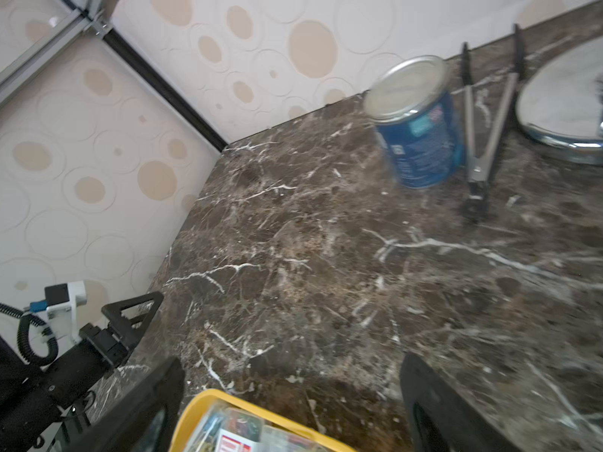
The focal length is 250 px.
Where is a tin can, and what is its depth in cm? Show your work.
Pixel: (407, 101)
Endpoints: (395, 66), (447, 175)
Size in the image = √((447 - 395)² + (175 - 66)²) = 121 px
Real size ≈ 13.2 cm
Distance = focal length × real size / size in the image = 250 × 13.2 / 121 = 27.3 cm
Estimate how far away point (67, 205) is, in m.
0.577
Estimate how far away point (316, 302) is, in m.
0.330
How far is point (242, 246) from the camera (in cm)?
48.7
